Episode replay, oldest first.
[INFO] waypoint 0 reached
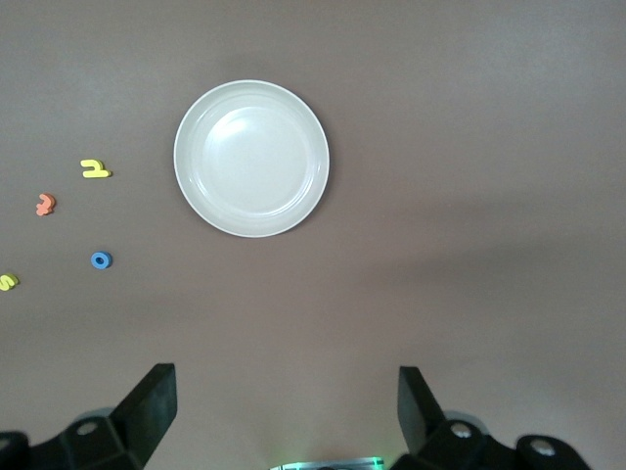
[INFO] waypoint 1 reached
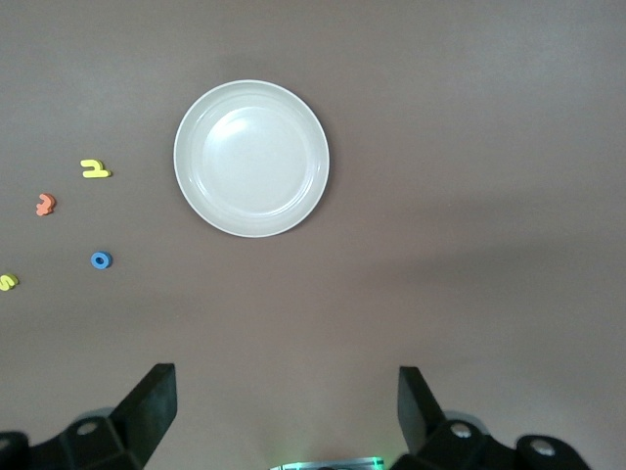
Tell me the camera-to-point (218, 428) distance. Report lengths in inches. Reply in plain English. It's 24.7 in away.
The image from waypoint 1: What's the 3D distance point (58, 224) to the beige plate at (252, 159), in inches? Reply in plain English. Around 11.5 in, point to point.
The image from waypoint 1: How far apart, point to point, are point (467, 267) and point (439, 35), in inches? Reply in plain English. approx 12.4 in
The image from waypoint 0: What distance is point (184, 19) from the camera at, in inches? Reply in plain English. It's 18.1 in away.
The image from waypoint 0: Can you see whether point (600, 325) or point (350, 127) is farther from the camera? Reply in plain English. Point (600, 325).
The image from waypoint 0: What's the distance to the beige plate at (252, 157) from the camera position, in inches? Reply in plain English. 19.8 in, roughly.
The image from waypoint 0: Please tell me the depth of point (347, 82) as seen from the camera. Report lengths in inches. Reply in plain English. 19.0 in.
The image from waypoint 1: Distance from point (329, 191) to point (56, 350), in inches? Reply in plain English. 19.2 in
